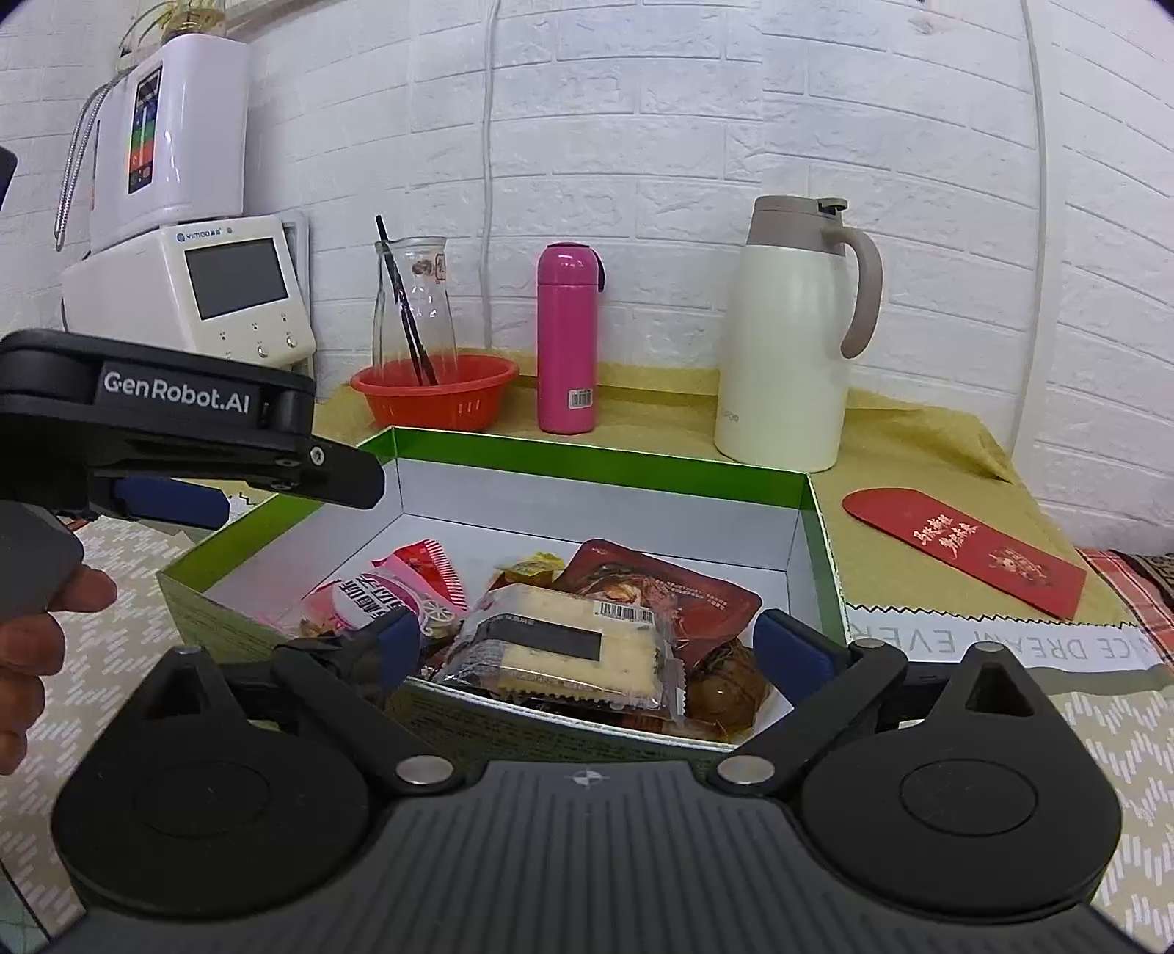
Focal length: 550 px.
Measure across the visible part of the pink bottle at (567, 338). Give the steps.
Real size ~ 6.2 cm
Endpoints: (537, 338), (596, 338)
Apparent size = 596 - 537 = 59 px
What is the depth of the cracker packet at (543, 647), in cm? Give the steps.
Real size ~ 8.7 cm
Endpoints: (461, 631), (683, 674)
Apparent size = sqrt((683 - 461)**2 + (674 - 631)**2) = 226 px
Distance from the camera = focal length * real size / apparent size = 550 * 8.7 / 226 = 21.2 cm
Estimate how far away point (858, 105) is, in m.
0.444
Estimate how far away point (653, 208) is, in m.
0.557
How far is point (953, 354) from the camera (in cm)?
51.8
